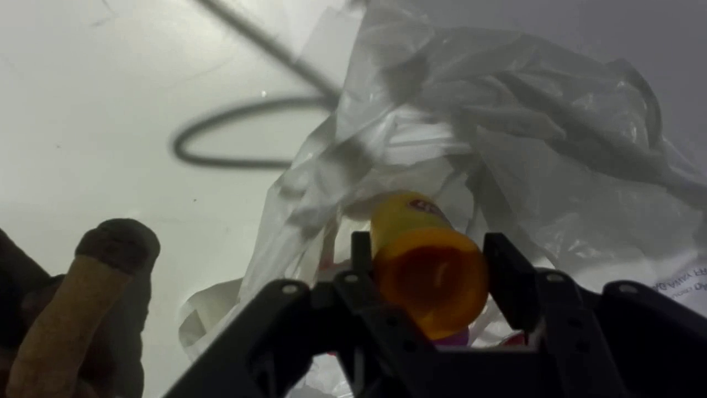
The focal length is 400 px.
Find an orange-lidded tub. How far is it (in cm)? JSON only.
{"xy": [431, 268], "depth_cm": 15.8}
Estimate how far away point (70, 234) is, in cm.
21.8
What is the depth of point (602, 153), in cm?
19.5
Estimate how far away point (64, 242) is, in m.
0.220
